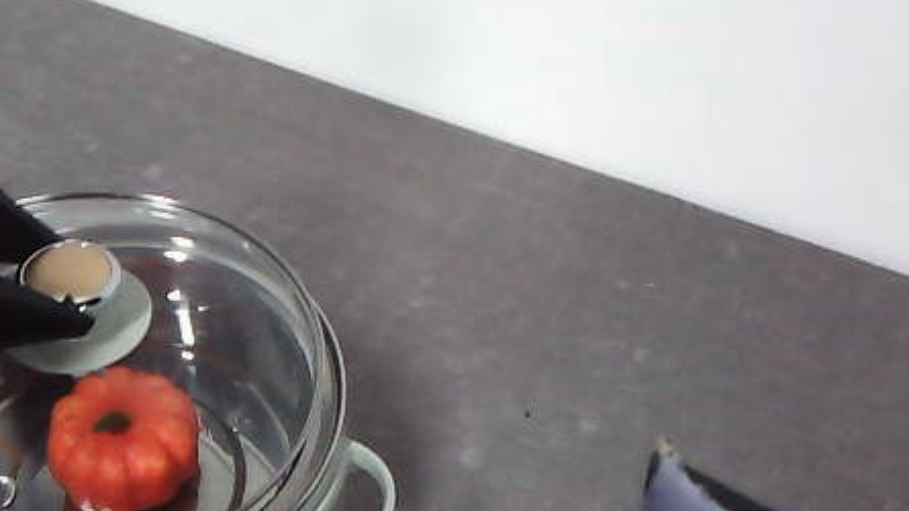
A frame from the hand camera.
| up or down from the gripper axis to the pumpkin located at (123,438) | Down |
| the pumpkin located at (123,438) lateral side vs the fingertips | Left |
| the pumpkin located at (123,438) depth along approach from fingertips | 29.8 centimetres |
